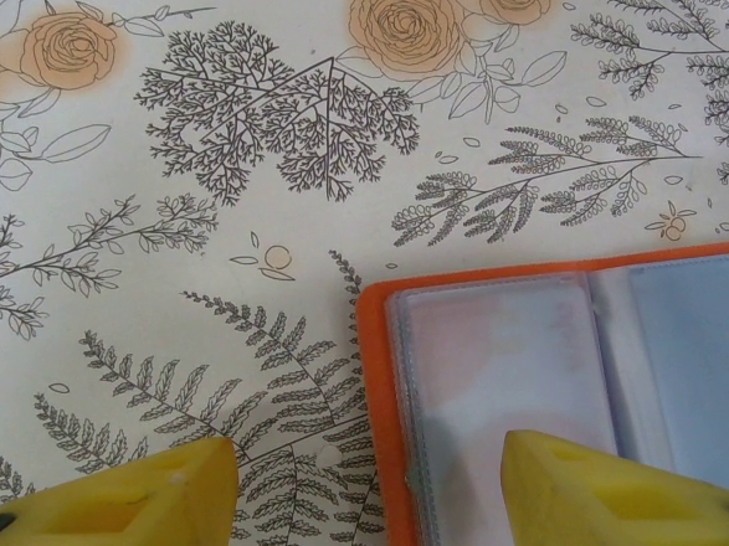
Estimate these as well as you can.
(1) Depth check: which is nearer the camera, the surface at column 424, row 326 or the surface at column 482, row 116?
Solution: The surface at column 424, row 326, I think.
(2) Report the point-to-point distance between the surface at column 424, row 326 and the surface at column 482, row 116.
Solution: Estimated: 74 mm.
(3) Tell me the distance from the viewpoint to the surface at column 650, row 377.
Solution: Around 137 mm.
(4) What depth would a depth sensor at the camera report for the surface at column 330, row 289?
Solution: I'd say 142 mm.
(5) Distance from the surface at column 359, row 56 to the surface at column 224, row 194?
Solution: Looks like 63 mm.
(6) Depth of the surface at column 224, row 194 from the viewer?
Solution: Close to 143 mm.
